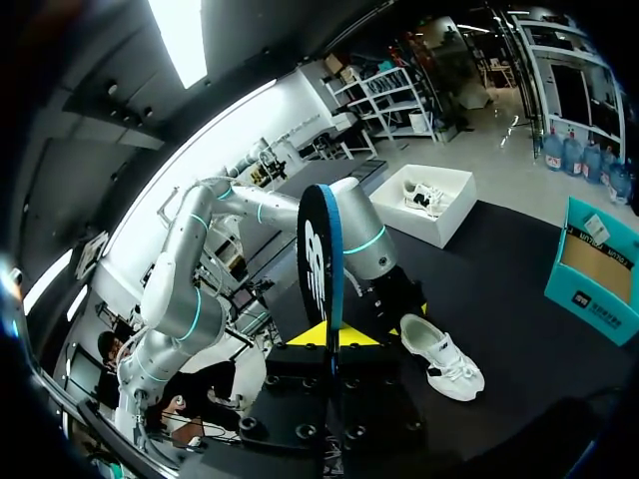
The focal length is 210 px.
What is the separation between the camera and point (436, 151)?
2.733 metres

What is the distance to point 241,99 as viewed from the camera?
11.086ft

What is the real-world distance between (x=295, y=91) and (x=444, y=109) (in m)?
3.339

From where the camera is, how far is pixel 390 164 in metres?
3.195

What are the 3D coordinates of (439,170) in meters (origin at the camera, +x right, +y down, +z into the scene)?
(0.457, -0.326, 0.780)

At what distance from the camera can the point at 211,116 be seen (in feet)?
10.764

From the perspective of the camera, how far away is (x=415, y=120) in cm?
296.6

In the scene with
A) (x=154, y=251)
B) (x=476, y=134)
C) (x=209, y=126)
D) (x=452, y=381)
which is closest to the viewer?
(x=452, y=381)

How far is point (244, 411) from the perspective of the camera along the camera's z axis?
1288 mm

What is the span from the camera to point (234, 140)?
3807mm

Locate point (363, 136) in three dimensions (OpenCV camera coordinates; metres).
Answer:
(0.571, -2.066, 3.548)

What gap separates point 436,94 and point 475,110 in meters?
1.607

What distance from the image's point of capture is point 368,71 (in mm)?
2732

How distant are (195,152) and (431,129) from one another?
471.3cm

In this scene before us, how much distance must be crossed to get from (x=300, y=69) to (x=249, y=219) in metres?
4.098

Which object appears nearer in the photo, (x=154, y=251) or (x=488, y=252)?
(x=488, y=252)

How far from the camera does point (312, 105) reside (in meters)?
4.183

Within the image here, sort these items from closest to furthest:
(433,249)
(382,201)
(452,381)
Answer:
(452,381) < (433,249) < (382,201)

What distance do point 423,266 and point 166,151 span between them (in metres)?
5.045

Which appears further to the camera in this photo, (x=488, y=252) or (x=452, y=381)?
(x=488, y=252)

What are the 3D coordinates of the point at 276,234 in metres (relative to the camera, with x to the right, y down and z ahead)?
(-0.439, -0.089, 1.559)

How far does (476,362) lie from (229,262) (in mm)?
3764
